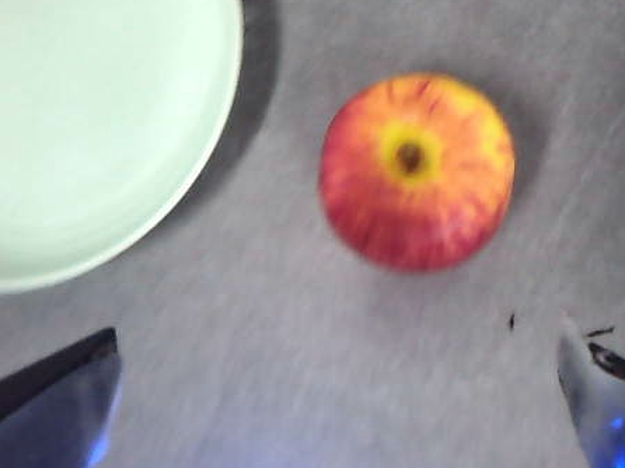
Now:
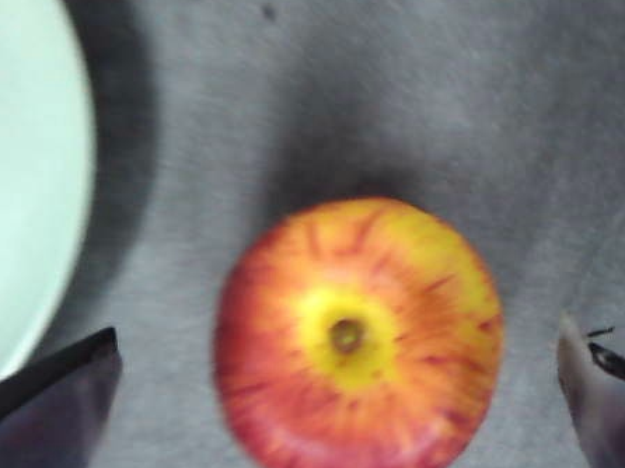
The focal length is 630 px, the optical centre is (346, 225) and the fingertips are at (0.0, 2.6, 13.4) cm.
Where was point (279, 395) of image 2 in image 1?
[363, 188]
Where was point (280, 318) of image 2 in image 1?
[366, 139]
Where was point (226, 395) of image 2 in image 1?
[326, 191]
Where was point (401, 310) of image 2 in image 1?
[445, 134]
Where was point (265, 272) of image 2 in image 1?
[357, 112]
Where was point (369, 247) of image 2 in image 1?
[426, 94]
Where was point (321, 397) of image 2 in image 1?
[390, 190]
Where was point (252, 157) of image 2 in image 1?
[345, 72]
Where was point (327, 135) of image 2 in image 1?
[399, 57]
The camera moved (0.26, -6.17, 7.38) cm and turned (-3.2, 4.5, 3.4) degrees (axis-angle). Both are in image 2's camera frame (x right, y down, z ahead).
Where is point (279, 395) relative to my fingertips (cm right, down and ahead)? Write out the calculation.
Same point in image 1: (363, 188)
Lens distortion: small
Without the rotation = (363, 188) rotated by (3.2, -4.5, -3.4) degrees = (310, 153)
Shift in y = 153 − 395 = -242 px
Pixels from centre = 153 − 225 = -72 px
Depth = (focal length × move down − pixels from centre × move ahead) ÷ shift = (630 × (-6.17) − (-72) × 7.38) ÷ (-242) = (-3887.1 − (-531.36)) ÷ (-242) = -3355.74 ÷ (-242) = 13.9 cm
Right of the camera = (x − centre x) × depth ÷ focal length = (279 − 346) × 13.9 ÷ 630 = -1.5 cm
Down from the camera = (y − centre y) × depth ÷ focal length = (395 − 225) × 13.9 ÷ 630 = 3.8 cm
From the fingertips = (right, down, depth) − fingertips = (-1.5, 3.8, 13.9) − (0.0, 2.6, 13.4) = (-1.5, 1.2, 0.5) cm
Between the fingers? maybe
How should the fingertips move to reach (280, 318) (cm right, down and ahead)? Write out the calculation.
Same point in image 1: (366, 139)
Lens distortion: small
Without the rotation = (366, 139) rotated by (3.2, -4.5, -3.4) degrees = (310, 103)
Shift in y = 103 − 318 = -215 px
Pixels from centre = 103 − 225 = -122 px
Depth = (focal length × move down − pixels from centre × move ahead) ÷ shift = (630 × (-6.17) − (-122) × 7.38) ÷ (-215) = (-3887.1 − (-900.36)) ÷ (-215) = -2986.74 ÷ (-215) = 13.9 cm
Right of the camera = (x − centre x) × depth ÷ focal length = (280 − 346) × 13.9 ÷ 630 = -1.5 cm
Down from the camera = (y − centre y) × depth ÷ focal length = (318 − 225) × 13.9 ÷ 630 = 2.1 cm
From the fingertips = (right, down, depth) − fingertips = (-1.5, 2.1, 13.9) − (0.0, 2.6, 13.4) = (-1.5, -0.5, 0.5) cm
Between the fingers? maybe
